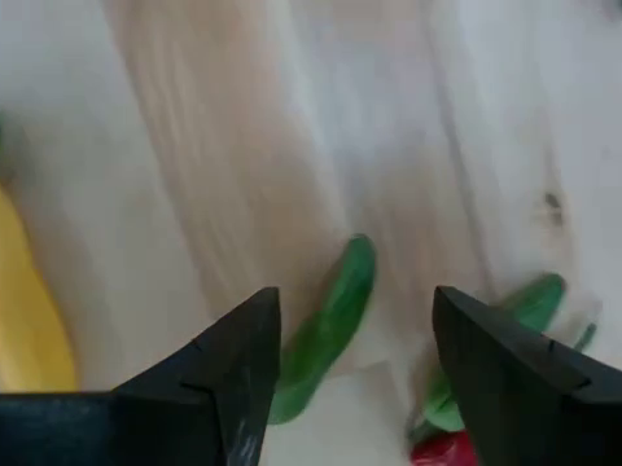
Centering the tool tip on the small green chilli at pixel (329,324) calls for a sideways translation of 0.007 metres left.
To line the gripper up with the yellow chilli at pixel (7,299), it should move 0.085 metres left and 0.006 metres up.
